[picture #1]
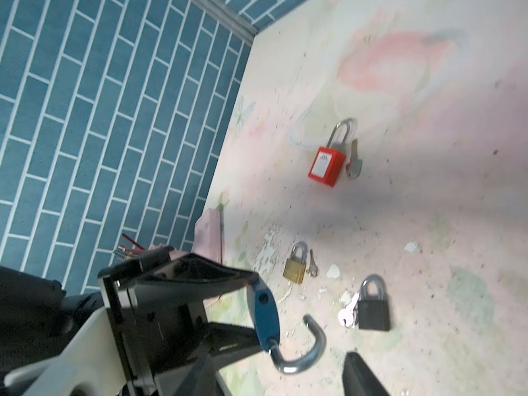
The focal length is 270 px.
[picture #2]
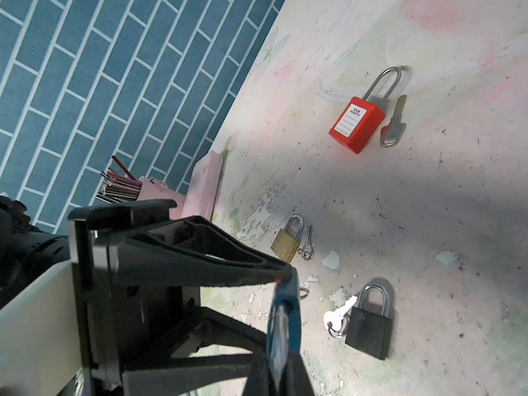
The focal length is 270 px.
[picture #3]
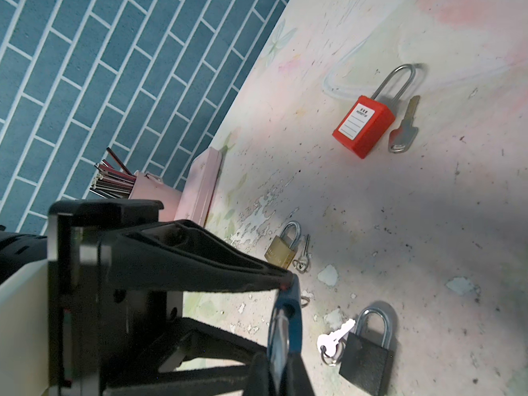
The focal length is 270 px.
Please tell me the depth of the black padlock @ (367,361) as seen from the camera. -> 16.9 cm from the camera.
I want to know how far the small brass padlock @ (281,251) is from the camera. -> Its depth is about 28.4 cm.
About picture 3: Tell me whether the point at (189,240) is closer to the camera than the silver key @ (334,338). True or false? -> True.
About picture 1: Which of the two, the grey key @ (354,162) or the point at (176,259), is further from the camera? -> The grey key @ (354,162) is more distant.
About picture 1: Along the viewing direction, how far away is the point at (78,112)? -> Estimated at 63.2 cm.
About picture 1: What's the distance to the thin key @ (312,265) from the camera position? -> 36.6 cm, roughly.
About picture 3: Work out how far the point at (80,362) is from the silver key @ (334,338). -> Roughly 16.9 cm.
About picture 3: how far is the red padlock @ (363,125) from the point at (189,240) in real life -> The distance is about 18.5 cm.
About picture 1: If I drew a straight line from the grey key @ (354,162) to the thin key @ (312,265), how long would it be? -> About 14.3 cm apart.
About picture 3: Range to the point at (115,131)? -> Depth: 62.0 cm.
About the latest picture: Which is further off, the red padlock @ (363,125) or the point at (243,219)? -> The point at (243,219) is the more distant one.
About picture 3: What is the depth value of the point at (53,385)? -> I'd estimate 11.6 cm.
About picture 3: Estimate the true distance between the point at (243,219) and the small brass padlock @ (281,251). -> They're about 11.8 cm apart.
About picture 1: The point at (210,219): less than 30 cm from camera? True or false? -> False.
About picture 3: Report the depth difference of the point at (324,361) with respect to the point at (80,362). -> Roughly 9.2 cm.
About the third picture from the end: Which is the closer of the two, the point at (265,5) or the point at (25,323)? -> The point at (25,323), I think.
